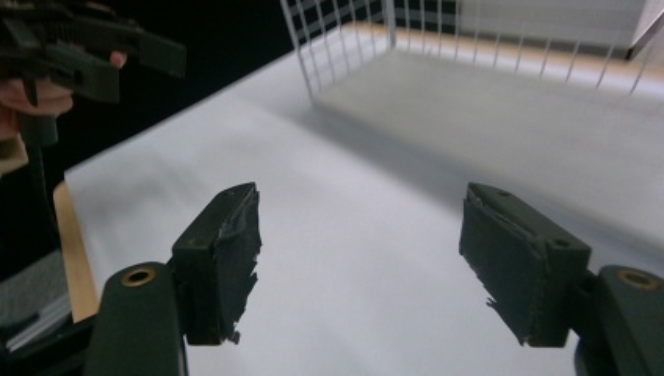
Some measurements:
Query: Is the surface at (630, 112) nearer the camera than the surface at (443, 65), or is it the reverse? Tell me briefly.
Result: Should be the surface at (630, 112).
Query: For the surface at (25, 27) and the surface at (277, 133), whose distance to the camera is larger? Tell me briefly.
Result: The surface at (277, 133) sits farther back.
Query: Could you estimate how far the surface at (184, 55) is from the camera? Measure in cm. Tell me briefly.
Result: About 26.4 cm from the camera.
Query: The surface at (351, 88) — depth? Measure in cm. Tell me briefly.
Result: Somewhere near 42.8 cm.
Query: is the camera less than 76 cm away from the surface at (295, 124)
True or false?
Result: true
